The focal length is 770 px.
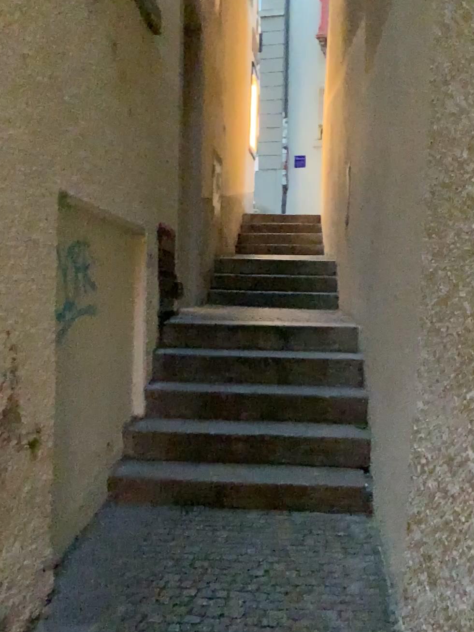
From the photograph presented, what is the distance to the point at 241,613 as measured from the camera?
272cm

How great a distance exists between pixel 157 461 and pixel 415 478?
6.74ft

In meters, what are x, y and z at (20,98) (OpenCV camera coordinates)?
(-0.67, -0.67, 2.43)

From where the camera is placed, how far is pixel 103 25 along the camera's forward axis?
3.48 metres

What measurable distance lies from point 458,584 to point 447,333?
2.17 feet

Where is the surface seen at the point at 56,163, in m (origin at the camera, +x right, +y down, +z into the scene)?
(-0.66, -0.56, 2.88)

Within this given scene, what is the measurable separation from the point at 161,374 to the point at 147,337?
0.81 ft

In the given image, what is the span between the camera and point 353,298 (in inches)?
195

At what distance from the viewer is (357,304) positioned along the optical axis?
15.3 ft

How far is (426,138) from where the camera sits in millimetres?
2513

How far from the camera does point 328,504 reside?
3890 millimetres

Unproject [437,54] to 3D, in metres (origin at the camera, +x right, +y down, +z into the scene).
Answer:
(0.61, -0.80, 2.37)

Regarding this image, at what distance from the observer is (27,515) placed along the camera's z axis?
8.78 ft

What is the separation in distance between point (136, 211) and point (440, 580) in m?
2.93

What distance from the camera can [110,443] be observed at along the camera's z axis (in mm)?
4155

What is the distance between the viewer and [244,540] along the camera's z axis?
3383 millimetres

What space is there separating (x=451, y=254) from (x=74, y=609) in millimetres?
1804

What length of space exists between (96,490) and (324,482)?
3.81 ft
